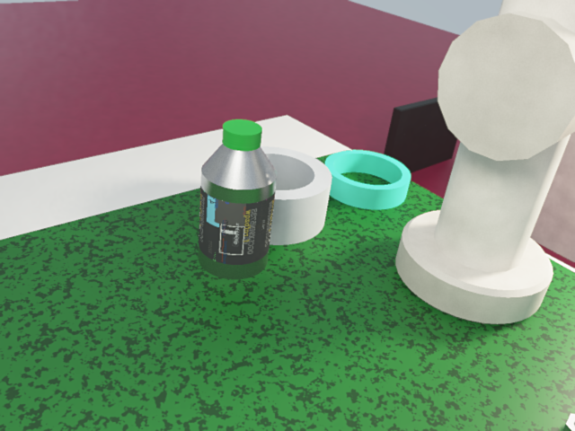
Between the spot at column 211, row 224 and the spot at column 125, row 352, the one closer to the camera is the spot at column 125, row 352.
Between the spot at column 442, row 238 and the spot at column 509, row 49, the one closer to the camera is the spot at column 509, row 49.
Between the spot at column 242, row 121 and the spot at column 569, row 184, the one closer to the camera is the spot at column 242, row 121.
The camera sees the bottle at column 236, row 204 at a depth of 43.0 cm.
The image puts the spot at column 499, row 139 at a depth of 38.9 cm.
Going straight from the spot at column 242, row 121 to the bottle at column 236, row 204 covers 6.5 cm.
